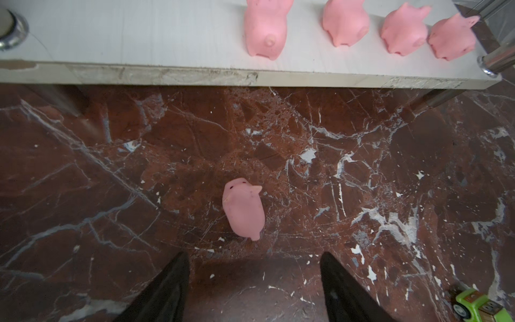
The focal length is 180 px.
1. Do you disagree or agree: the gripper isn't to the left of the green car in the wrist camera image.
disagree
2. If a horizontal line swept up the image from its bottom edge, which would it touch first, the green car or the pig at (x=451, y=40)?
the green car
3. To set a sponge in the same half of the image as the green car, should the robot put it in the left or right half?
right
